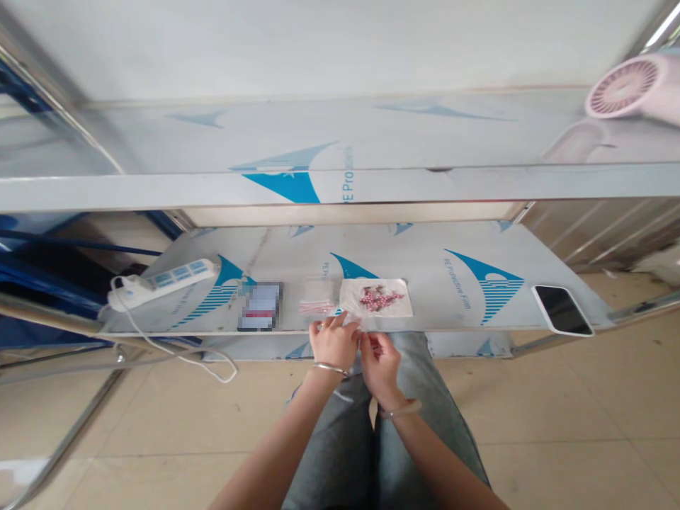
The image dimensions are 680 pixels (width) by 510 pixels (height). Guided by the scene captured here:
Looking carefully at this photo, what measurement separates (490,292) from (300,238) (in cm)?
58.9

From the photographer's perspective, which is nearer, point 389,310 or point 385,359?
point 385,359

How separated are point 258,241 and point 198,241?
0.680 ft

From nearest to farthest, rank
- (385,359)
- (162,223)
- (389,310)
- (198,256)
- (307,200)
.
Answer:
(307,200) < (385,359) < (389,310) < (198,256) < (162,223)

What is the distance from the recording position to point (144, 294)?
0.578 m

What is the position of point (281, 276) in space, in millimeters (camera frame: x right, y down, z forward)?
(-162, 80, 640)

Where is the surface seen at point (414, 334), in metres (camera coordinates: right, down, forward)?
(0.164, 0.232, 0.488)

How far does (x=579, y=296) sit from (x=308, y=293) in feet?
2.097

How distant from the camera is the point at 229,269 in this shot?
67.4 centimetres

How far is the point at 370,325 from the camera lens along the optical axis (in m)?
0.508

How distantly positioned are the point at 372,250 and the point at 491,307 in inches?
14.31

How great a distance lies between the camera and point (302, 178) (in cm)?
16.0

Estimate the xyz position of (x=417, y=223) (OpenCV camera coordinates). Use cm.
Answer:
(27.6, -14.9, 79.0)

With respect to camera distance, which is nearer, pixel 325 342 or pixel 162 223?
pixel 325 342

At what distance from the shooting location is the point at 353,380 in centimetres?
41.9

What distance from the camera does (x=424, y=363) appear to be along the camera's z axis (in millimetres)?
433

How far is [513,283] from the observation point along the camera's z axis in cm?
55.6

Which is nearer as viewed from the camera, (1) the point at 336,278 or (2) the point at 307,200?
(2) the point at 307,200

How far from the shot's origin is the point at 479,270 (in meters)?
0.598

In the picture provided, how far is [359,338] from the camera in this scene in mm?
395

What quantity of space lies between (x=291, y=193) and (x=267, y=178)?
0.021 m

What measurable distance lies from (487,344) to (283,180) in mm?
1032

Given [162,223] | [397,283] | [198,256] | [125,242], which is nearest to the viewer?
[397,283]
